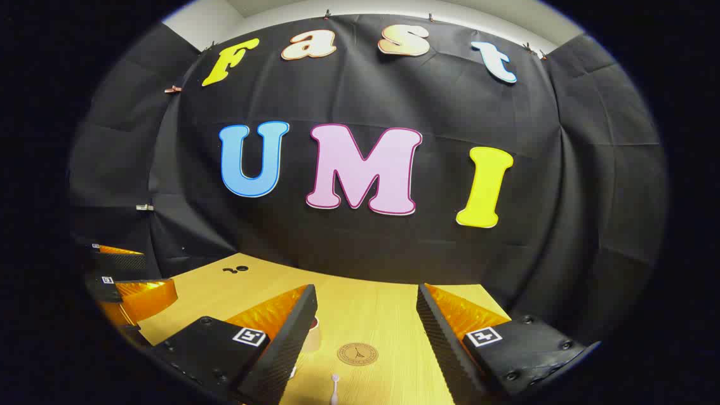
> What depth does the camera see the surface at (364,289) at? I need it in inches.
25.2 in.
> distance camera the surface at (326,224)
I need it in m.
0.690 m.
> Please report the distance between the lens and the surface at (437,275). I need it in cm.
67.7 cm.
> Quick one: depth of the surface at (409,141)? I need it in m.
0.601 m.
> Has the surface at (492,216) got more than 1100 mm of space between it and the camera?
No.
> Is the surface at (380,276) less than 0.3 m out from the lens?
No.
